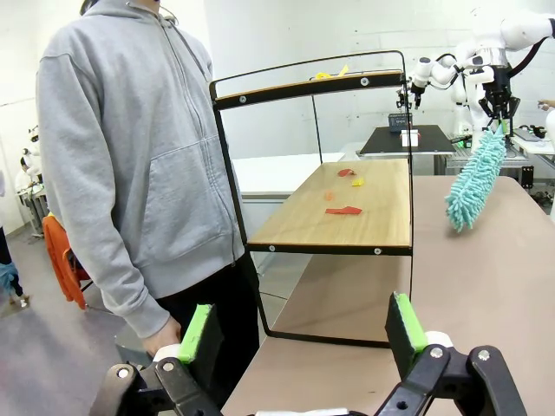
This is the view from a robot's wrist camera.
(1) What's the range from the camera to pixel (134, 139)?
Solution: 18.4 inches
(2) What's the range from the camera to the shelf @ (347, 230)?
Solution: 14.8 inches
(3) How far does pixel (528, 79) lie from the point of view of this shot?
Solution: 98.4 inches
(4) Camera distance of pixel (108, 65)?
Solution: 16.2 inches
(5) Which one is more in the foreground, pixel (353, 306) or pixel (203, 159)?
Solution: pixel (353, 306)
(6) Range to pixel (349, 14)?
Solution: 119.1 inches
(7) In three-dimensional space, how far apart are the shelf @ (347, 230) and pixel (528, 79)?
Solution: 149.6 inches
